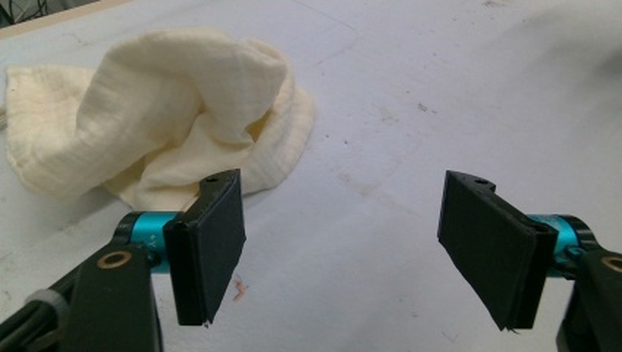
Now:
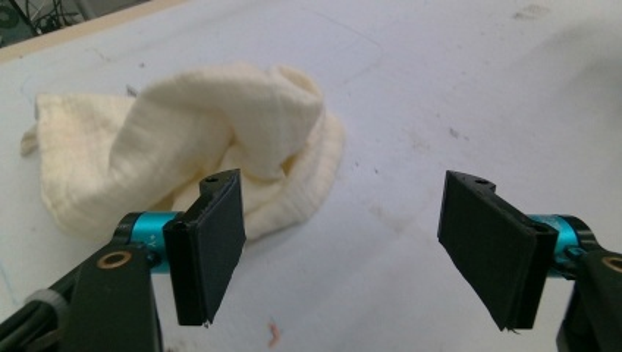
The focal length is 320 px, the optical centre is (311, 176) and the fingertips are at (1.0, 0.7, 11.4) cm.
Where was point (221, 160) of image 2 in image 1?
[191, 128]
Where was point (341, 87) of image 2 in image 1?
[315, 67]
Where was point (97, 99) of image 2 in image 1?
[68, 70]
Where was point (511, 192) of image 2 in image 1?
[475, 160]
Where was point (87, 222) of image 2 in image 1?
[53, 180]
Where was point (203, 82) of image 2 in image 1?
[166, 42]
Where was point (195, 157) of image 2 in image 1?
[164, 122]
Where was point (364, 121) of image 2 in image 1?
[336, 96]
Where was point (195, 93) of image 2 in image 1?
[160, 53]
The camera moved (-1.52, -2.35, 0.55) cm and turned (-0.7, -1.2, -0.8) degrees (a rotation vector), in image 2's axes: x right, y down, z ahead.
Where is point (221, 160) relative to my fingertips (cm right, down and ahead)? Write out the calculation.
In image 1: (191, 128)
Lens distortion: small
Corrected for the turn = (191, 128) rotated by (0.7, 1.2, 0.8) degrees = (199, 123)
Parallax in y = 123 - 160 = -37 px
Pixels from centre = 123 - 176 = -53 px
Depth = (focal length × move down - pixels from centre × move ahead) / parallax = (320 × (-2.35) - (-53) × 0.55) / (-37) = (-752 - (-29.15)) / (-37) = -722.85 / (-37) = 19.5 cm
Right of the camera = (x - centre x) × depth / focal length = (221 - 311) × 19.5 / 320 = -5.5 cm
Down from the camera = (y - centre y) × depth / focal length = (160 - 176) × 19.5 / 320 = -1.0 cm
From the fingertips = (right, down, depth) - fingertips = (-5.5, -1.0, 19.5) - (1.0, 0.7, 11.4) = (-6.5, -1.7, 8.1) cm
Between the fingers? no
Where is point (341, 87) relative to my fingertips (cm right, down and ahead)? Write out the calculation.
In image 1: (315, 67)
Lens distortion: small
Corrected for the turn = (315, 67) rotated by (0.7, 1.2, 0.8) degrees = (323, 63)
Parallax in y = 63 - 87 = -24 px
Pixels from centre = 63 - 176 = -113 px
Depth = (focal length × move down - pixels from centre × move ahead) / parallax = (320 × (-2.35) - (-113) × 0.55) / (-24) = (-752 - (-62.15)) / (-24) = -689.85 / (-24) = 28.7 cm
Right of the camera = (x - centre x) × depth / focal length = (341 - 311) × 28.7 / 320 = 2.7 cm
Down from the camera = (y - centre y) × depth / focal length = (87 - 176) × 28.7 / 320 = -8.0 cm
From the fingertips = (right, down, depth) - fingertips = (2.7, -8.0, 28.7) - (1.0, 0.7, 11.4) = (1.7, -8.7, 17.3) cm
Between the fingers? no
